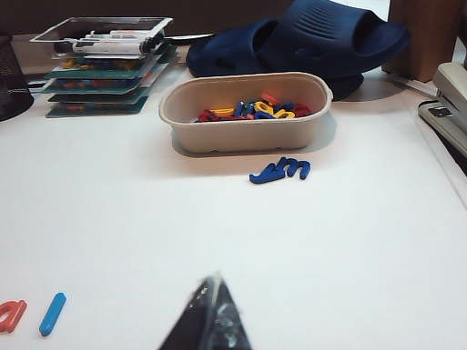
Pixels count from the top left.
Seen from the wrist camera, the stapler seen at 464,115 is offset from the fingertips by 21.8 centimetres right.
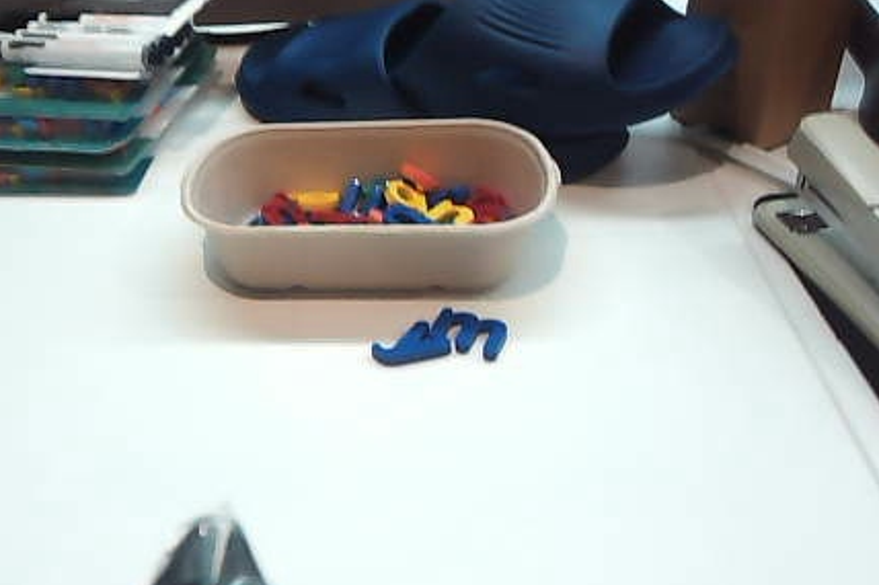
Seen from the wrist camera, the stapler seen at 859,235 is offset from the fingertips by 25.5 centimetres right.
